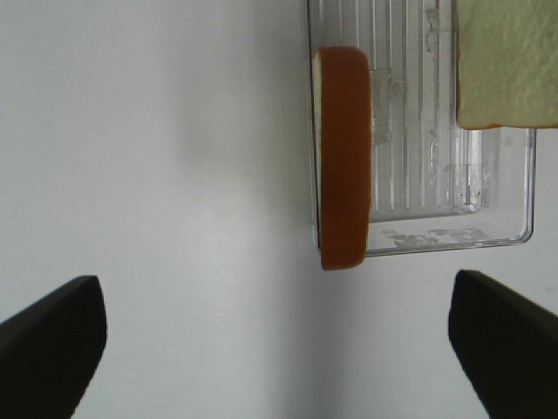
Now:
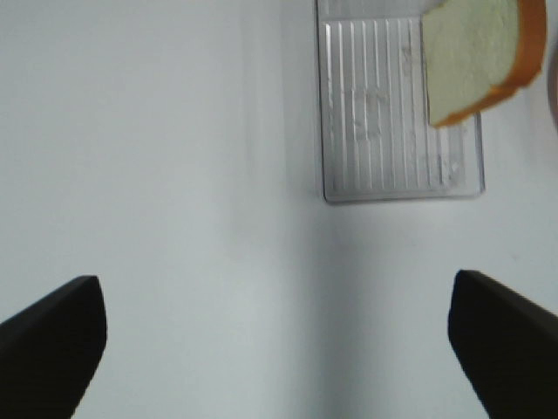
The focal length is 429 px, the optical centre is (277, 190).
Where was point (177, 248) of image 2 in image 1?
[127, 294]
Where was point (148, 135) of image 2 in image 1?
[70, 148]
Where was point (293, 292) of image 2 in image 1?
[278, 340]
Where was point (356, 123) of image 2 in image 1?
hidden
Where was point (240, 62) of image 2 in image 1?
[192, 36]
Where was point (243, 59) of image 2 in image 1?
[197, 32]
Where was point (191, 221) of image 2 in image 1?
[142, 260]
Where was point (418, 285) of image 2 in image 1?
[432, 325]
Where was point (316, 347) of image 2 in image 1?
[308, 399]
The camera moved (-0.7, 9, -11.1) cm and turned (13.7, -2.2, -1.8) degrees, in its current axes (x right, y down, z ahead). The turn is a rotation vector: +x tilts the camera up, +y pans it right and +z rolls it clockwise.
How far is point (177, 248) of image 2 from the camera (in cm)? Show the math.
Match in image 1: (127, 294)
Lens distortion: small
With the camera's turn undone = (127, 294) rotated by (-13.7, 2.2, 1.8) degrees = (127, 404)
Parallax in y = 404 − 248 = 156 px
Pixels from centre = 404 − 190 = 214 px
Depth = (focal length × move down − pixels from centre × move ahead) / parallax = (429 × 9 − 214 × (-11.1)) / 156 = (3861 − (-2375.4)) / 156 = 6236.4 / 156 = 40.0 cm
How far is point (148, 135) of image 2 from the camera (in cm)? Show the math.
Match in image 1: (70, 148)
Lens distortion: small
With the camera's turn undone = (70, 148) rotated by (-13.7, 2.2, 1.8) degrees = (89, 245)
Parallax in y = 245 − 135 = 110 px
Pixels from centre = 245 − 190 = 55 px
Depth = (focal length × move down − pixels from centre × move ahead) / parallax = (429 × 9 − 55 × (-11.1)) / 110 = (3861 − (-610.5)) / 110 = 4471.5 / 110 = 40.6 cm
